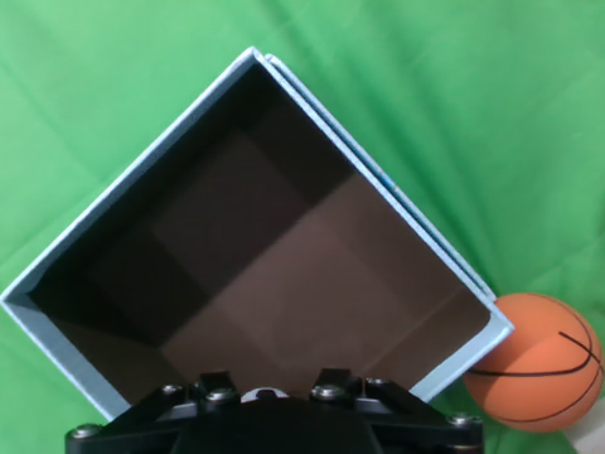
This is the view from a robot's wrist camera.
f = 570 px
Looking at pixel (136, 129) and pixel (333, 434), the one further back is pixel (136, 129).
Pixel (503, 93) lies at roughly 281 mm from the camera.
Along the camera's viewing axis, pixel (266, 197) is 291 mm out.
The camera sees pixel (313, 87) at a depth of 288 mm.
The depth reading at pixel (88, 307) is 282 mm.
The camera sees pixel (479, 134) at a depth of 283 mm.
